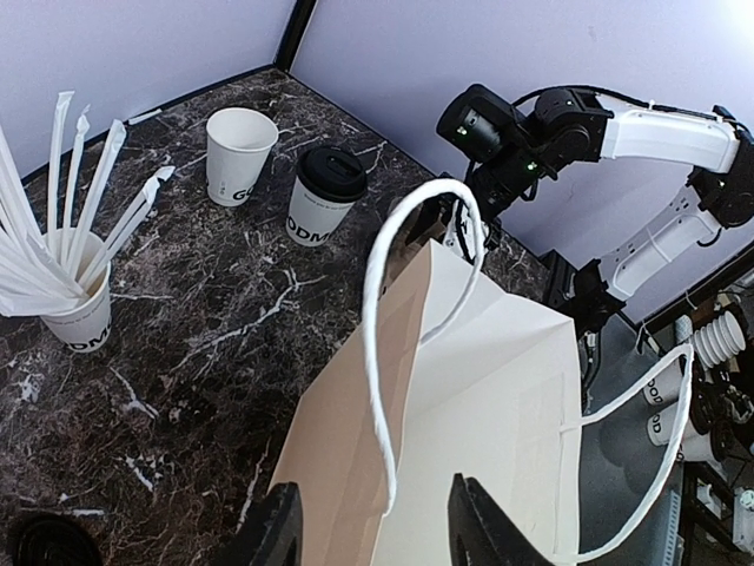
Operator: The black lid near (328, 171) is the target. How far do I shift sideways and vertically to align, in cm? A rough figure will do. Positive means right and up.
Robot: -5, 2
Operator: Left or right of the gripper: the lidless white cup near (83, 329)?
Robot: left
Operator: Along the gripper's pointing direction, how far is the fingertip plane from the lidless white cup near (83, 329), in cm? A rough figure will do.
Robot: 19
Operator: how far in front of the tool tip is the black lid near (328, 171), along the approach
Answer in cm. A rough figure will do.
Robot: 39
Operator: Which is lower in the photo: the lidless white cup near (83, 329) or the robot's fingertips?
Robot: the robot's fingertips
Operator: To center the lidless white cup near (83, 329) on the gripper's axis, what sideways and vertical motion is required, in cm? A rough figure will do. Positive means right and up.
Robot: -25, -7
